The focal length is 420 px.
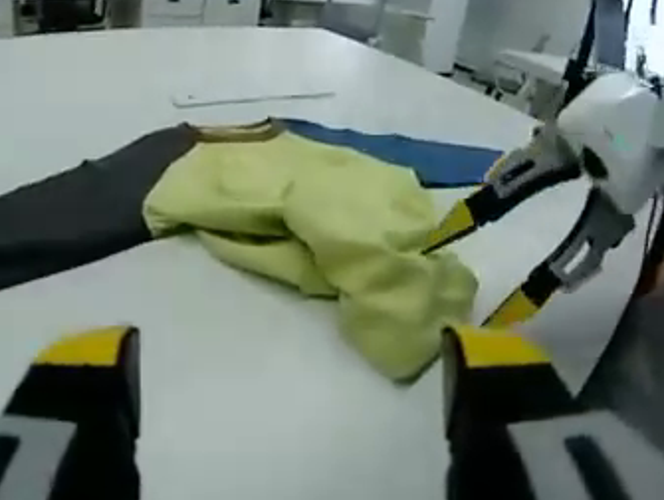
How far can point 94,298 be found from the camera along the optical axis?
0.841ft

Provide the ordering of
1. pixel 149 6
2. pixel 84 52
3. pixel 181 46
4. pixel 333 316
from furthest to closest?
1. pixel 149 6
2. pixel 181 46
3. pixel 84 52
4. pixel 333 316

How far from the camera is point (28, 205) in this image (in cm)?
30.0

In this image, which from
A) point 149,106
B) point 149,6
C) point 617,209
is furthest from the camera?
point 149,6

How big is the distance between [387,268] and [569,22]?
17.460ft

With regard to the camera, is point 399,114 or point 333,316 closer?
point 333,316

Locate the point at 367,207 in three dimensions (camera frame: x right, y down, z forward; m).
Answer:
(0.028, -0.033, 0.330)

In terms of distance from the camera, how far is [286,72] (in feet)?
2.533

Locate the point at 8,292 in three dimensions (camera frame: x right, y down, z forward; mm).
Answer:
(-224, 45, 232)

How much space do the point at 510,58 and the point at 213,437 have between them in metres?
2.618

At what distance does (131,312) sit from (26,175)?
221mm

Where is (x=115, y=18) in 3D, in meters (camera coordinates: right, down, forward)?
(-1.509, -1.559, 2.302)

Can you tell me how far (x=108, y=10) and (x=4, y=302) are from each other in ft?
10.323

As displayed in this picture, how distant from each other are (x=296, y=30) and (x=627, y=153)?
123.8cm

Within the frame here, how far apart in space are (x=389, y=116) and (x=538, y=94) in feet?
7.191

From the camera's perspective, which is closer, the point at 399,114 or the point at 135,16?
the point at 399,114

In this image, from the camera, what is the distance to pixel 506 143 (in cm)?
67.2

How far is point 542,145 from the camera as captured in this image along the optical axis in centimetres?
25.8

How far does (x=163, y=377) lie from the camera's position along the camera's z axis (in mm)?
227

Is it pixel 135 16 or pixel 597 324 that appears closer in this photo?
pixel 597 324

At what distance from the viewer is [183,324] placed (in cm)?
26.3

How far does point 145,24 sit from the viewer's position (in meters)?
2.000

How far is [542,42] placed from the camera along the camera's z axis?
300.8 centimetres
